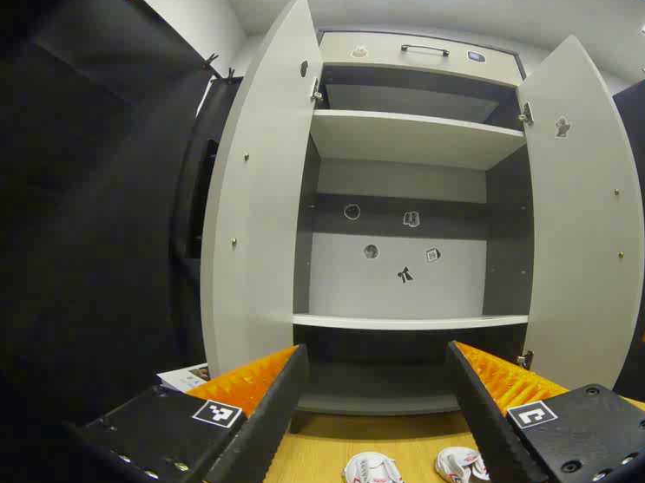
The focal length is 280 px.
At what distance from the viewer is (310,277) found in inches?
32.85

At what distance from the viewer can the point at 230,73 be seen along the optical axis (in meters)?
1.146

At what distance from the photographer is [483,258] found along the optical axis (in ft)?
2.437

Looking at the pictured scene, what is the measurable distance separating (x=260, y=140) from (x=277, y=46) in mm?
170

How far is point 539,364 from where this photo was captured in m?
0.384

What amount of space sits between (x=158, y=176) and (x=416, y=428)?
4.097 ft

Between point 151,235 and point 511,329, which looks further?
point 151,235

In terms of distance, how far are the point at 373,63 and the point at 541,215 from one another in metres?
0.579

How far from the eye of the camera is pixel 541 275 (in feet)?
1.424

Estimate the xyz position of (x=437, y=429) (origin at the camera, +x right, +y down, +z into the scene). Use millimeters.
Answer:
(247, 557, 509)

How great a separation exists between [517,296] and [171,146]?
1.311 m

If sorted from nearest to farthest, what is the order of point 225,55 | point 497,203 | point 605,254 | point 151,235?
point 605,254 < point 497,203 < point 151,235 < point 225,55

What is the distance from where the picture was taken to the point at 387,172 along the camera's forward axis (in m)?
0.800

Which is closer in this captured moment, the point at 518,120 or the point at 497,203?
the point at 518,120

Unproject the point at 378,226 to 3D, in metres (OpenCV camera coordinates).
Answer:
(0.162, -0.049, 0.801)

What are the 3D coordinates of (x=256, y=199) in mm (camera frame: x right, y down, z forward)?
(-87, -59, 351)

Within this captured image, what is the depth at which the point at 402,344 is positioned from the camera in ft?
2.496

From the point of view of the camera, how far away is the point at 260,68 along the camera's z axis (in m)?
0.285

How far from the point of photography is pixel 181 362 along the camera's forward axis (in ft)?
3.073

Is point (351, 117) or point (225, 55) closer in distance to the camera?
point (351, 117)

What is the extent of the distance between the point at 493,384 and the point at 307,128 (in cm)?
58.4

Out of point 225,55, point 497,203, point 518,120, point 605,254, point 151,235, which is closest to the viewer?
point 605,254

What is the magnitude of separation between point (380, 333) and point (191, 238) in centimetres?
65.1
